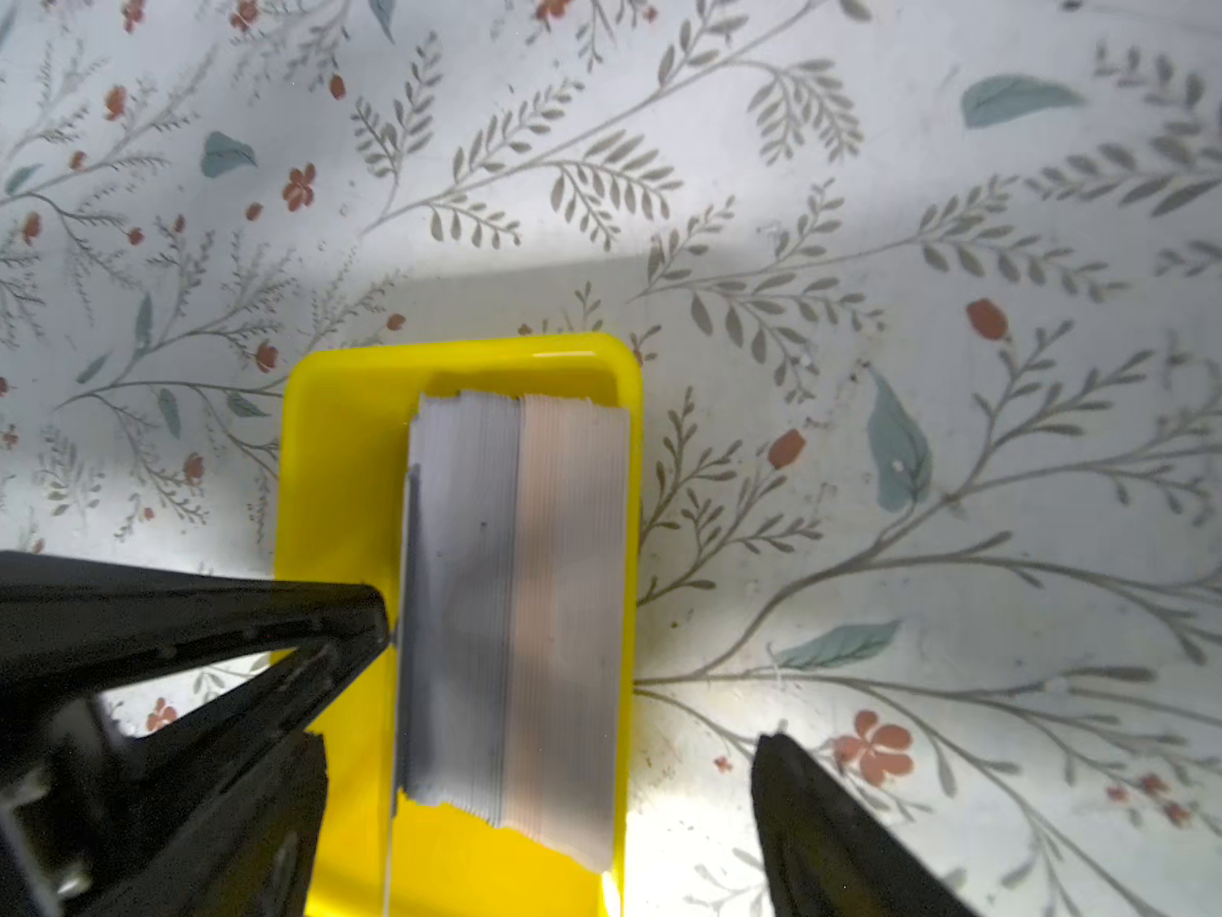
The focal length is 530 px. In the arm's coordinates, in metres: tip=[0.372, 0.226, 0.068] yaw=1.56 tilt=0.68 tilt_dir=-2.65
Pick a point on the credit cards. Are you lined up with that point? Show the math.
Credit cards: at (515, 589)
Going straight down, the gripper lands at: (558, 739)
Gap right in the image ≈ -0.009 m
Gap up in the image ≈ 0.028 m
Image right, in the arm's axes = (cos(yaw), sin(yaw)) = (cos(1.56), sin(1.56)) = (0.011, 1.000)
Image up, in the arm's axes = (-sin(yaw), cos(yaw)) = (-1.000, 0.011)
Move = gap right · image right + gap up · image up = -0.009 · (0.011, 1.000) + 0.028 · (-1.000, 0.011) = (-0.028, -0.009) m
New position = tip + move = (0.372, 0.226) + (-0.028, -0.009) = (0.344, 0.217) m
Distance to move = √((-0.028)² + (-0.009)²) = 0.029 m
Lined up (within 0.02 m)? 0.029 ≥ 0.02, so no
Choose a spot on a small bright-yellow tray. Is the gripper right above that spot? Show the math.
Small bright-yellow tray: at (336, 457)
Going straight down, the gripper lands at: (558, 739)
Gap right in the image ≈ -0.073 m
Gap up in the image ≈ 0.058 m
Image right, in the arm's axes = (cos(yaw), sin(yaw)) = (cos(1.56), sin(1.56)) = (0.011, 1.000)
Image up, in the arm's axes = (-sin(yaw), cos(yaw)) = (-1.000, 0.011)
Move = gap right · image right + gap up · image up = -0.073 · (0.011, 1.000) + 0.058 · (-1.000, 0.011) = (-0.059, -0.072) m
New position = tip + move = (0.372, 0.226) + (-0.059, -0.072) = (0.313, 0.154) m
Distance to move = √((-0.059)² + (-0.072)²) = 0.093 m
Lined up (within 0.02 m)? 0.093 ≥ 0.02, so no
